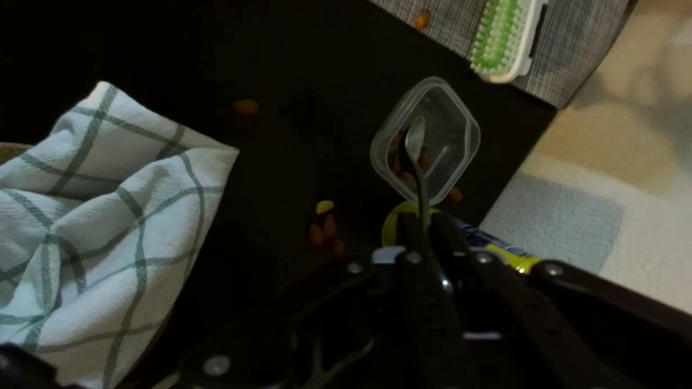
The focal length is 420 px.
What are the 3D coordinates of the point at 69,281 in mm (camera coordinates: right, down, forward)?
(-137, 43, 208)

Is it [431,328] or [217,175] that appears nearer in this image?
[431,328]

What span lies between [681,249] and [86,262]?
0.406 meters

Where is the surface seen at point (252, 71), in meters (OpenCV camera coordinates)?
(-0.063, -0.083, 0.284)

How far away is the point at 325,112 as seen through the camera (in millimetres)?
320

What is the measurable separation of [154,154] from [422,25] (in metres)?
0.224

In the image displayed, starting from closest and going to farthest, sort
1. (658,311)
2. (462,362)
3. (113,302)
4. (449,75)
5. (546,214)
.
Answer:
(462,362) < (658,311) < (113,302) < (449,75) < (546,214)

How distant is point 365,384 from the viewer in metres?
0.082

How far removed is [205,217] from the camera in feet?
0.786

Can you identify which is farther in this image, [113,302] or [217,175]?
[217,175]

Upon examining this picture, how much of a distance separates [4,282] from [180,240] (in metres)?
0.094

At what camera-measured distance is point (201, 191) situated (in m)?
0.238

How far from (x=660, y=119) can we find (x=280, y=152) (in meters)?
0.346

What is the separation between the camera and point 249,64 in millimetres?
282

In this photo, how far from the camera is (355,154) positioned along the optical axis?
34.4 centimetres

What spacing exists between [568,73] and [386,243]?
0.260 m

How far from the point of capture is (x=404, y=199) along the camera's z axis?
386mm

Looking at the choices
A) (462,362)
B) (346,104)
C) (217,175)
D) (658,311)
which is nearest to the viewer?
(462,362)

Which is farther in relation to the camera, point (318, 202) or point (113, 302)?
point (318, 202)

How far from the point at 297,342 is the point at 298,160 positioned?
235 millimetres

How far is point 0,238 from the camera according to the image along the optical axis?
207 mm

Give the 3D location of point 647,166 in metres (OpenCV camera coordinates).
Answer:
(0.267, -0.025, 0.373)

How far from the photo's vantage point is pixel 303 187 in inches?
12.98
